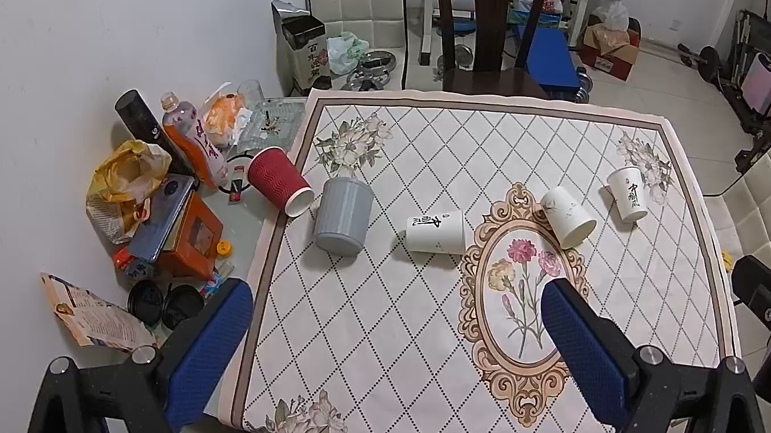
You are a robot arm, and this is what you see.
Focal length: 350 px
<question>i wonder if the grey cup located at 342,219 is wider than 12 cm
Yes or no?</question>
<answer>No.</answer>
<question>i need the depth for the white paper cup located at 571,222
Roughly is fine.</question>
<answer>I'd say 49 cm.</answer>
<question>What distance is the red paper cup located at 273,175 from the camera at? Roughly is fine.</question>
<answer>It's roughly 56 cm from the lens.</answer>
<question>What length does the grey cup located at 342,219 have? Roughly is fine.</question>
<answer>12 cm.</answer>
